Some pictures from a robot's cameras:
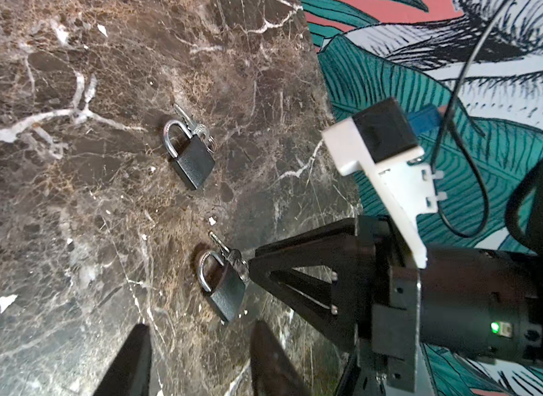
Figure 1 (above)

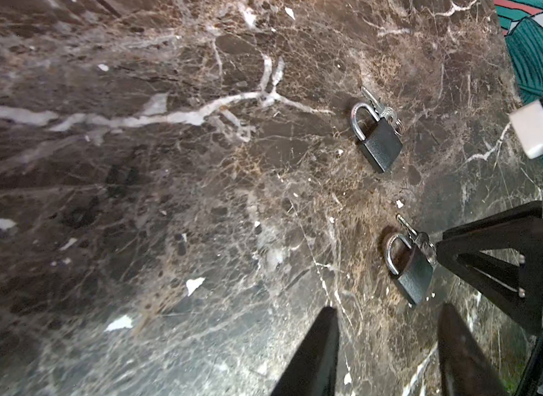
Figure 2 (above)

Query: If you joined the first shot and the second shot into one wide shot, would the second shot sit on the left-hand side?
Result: Yes
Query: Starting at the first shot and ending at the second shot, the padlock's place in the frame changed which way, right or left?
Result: Right
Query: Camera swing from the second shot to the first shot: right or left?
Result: Right
